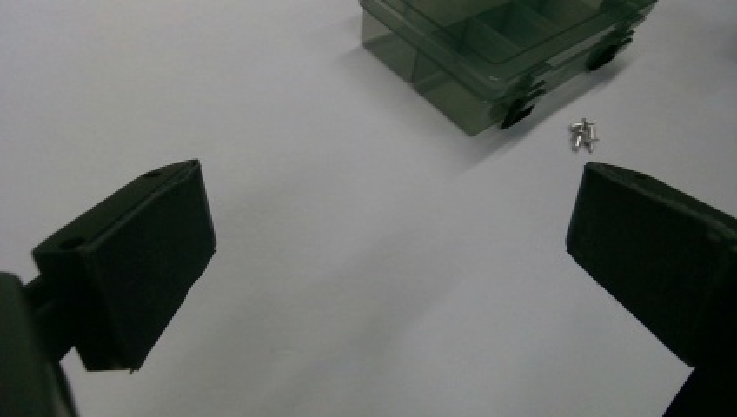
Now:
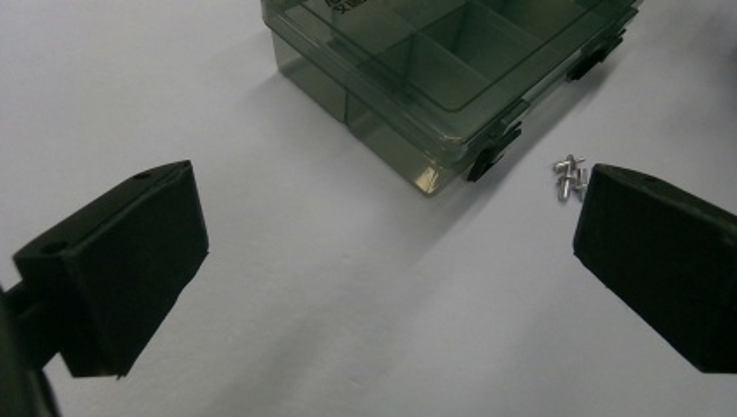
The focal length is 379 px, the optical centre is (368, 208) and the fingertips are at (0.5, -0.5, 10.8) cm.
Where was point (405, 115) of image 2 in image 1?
[461, 64]
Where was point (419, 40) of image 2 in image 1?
[473, 23]
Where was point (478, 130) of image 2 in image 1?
[514, 76]
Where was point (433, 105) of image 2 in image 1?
[482, 59]
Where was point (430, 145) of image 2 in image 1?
[477, 85]
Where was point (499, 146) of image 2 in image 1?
[528, 97]
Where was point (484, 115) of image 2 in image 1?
[518, 68]
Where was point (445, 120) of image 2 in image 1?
[491, 69]
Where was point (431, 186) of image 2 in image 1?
[474, 125]
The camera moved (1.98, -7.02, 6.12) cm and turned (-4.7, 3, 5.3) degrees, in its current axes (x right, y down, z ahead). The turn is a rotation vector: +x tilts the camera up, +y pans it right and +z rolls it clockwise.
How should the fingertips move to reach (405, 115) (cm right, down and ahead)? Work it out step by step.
Match in image 1: (461, 64)
Lens distortion: small
Without the rotation = (461, 64) rotated by (4.7, -3, -5.3) degrees = (428, 22)
Shift in y = 22 - 115 = -93 px
Pixels from centre = 22 - 208 = -186 px
Depth = (focal length × move down - pixels from centre × move ahead) / shift = (379 × (-7.02) - (-186) × 6.12) / (-93) = (-2660.58 - (-1138.32)) / (-93) = -1522.26 / (-93) = 16.4 cm
Right of the camera = (x - centre x) × depth / focal length = (405 - 368) × 16.4 / 379 = 1.6 cm
Down from the camera = (y - centre y) × depth / focal length = (115 - 208) × 16.4 / 379 = -4.0 cm
From the fingertips = (right, down, depth) - fingertips = (1.6, -4.0, 16.4) - (0.5, -0.5, 10.8) = (1.1, -3.5, 5.6) cm
Between the fingers? no
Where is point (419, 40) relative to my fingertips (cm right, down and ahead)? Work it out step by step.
Match in image 1: (473, 23)
Lens distortion: small
Without the rotation = (473, 23) rotated by (4.7, -3, -5.3) degrees = (437, -23)
Shift in y = -23 - 40 = -63 px
Pixels from centre = -23 - 208 = -231 px
Depth = (focal length × move down - pixels from centre × move ahead) / shift = (379 × (-7.02) - (-231) × 6.12) / (-63) = (-2660.58 - (-1413.72)) / (-63) = -1246.86 / (-63) = 19.8 cm
Right of the camera = (x - centre x) × depth / focal length = (419 - 368) × 19.8 / 379 = 2.7 cm
Down from the camera = (y - centre y) × depth / focal length = (40 - 208) × 19.8 / 379 = -8.8 cm
From the fingertips = (right, down, depth) - fingertips = (2.7, -8.8, 19.8) - (0.5, -0.5, 10.8) = (2.2, -8.3, 9.0) cm
Between the fingers? no
